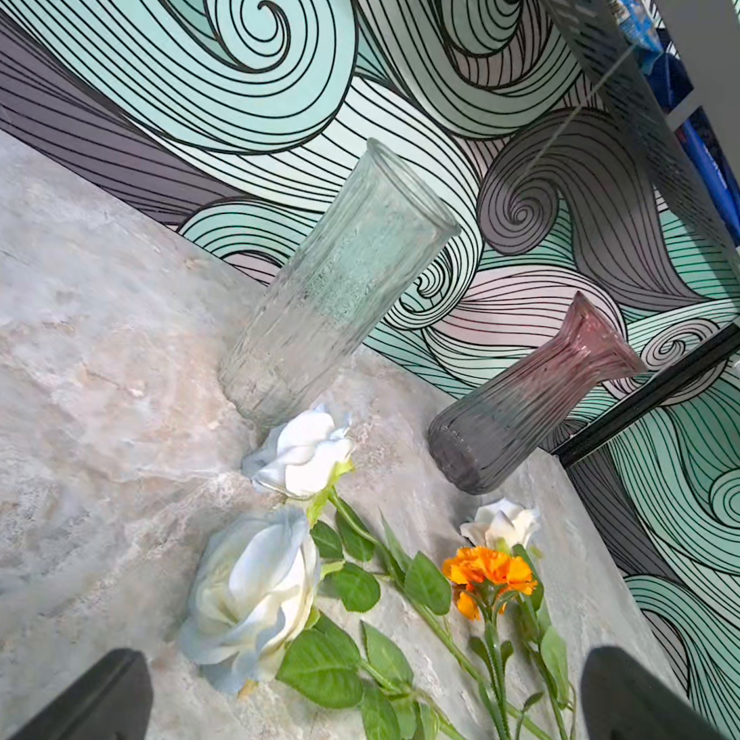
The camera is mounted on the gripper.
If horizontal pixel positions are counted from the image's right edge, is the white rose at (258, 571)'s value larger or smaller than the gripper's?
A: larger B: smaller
A
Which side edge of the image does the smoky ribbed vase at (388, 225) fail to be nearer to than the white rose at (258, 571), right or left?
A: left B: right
A
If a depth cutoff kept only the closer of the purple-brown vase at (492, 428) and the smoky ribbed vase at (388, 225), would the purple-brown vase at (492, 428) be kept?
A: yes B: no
B
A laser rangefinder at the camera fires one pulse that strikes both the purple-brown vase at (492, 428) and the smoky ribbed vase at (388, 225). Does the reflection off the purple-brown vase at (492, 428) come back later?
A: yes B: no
A
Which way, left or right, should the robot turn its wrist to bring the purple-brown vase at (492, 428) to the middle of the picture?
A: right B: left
A
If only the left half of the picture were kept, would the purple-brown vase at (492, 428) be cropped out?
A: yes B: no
A
